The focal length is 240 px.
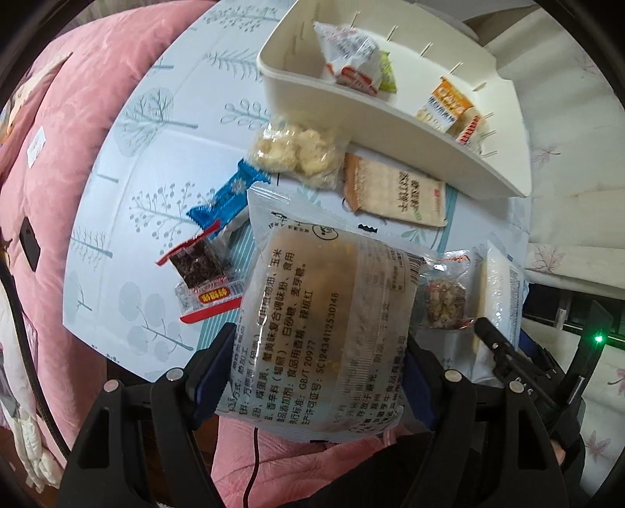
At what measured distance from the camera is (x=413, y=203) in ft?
0.790

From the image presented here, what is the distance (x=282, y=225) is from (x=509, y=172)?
12.20 inches

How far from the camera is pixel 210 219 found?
0.665 feet

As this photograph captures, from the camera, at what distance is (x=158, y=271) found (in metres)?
0.216

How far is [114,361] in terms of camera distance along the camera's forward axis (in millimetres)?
210

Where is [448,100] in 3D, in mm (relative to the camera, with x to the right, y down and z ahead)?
(162, -196, 202)

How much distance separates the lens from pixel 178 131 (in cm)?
21.0

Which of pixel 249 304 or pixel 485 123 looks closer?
pixel 249 304

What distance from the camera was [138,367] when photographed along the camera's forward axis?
216mm

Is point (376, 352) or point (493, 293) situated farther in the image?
point (493, 293)

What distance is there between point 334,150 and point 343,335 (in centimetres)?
17.7

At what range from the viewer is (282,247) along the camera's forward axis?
9.3 centimetres

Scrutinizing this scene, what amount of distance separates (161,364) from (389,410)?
0.249m

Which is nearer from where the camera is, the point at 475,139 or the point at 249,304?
the point at 249,304

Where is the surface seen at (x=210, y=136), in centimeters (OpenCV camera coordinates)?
(-10.8, -13.8, 21.7)

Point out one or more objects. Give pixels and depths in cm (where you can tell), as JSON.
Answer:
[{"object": "blue bar", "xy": [227, 195], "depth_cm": 20.6}, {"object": "dark red-edged snack", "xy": [203, 274], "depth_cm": 20.8}, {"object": "pink quilt", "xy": [47, 156]}, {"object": "small nut-cluster packet", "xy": [445, 297]}, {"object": "white snack tray", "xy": [375, 121], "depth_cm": 17.7}, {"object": "beige cracker pack", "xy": [395, 192], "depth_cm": 23.7}]

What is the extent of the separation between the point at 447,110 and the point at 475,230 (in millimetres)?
163

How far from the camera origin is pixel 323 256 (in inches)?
3.68
